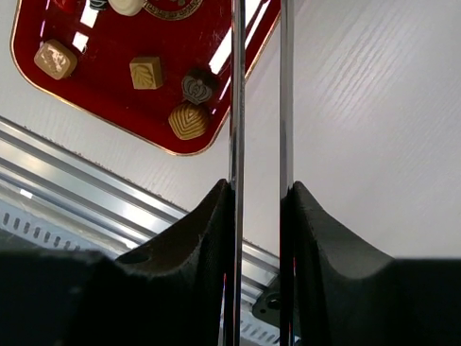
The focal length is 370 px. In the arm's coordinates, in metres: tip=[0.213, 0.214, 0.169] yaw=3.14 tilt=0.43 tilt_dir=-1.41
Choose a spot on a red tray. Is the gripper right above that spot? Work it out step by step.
Red tray: pixel (106, 40)
Where the gripper would land: (279, 79)
Gap right in the image ≈ -0.133 m
Gap up in the image ≈ 0.028 m
Image right, in the arm's axes = (cos(yaw), sin(yaw)) = (cos(3.14), sin(3.14)) = (-1.000, 0.002)
Image up, in the arm's axes = (-sin(yaw), cos(yaw)) = (-0.002, -1.000)
Move = gap right * image right + gap up * image up = -0.133 * (-1.000, 0.002) + 0.028 * (-0.002, -1.000) = (0.133, -0.028) m
New position = tip + move = (0.213, 0.214) + (0.133, -0.028) = (0.346, 0.186) m
Length of the move = sqrt(0.133^2 + (-0.028)^2) = 0.136 m
Lined up (within 0.02 m)? 0.136 >= 0.02, so no
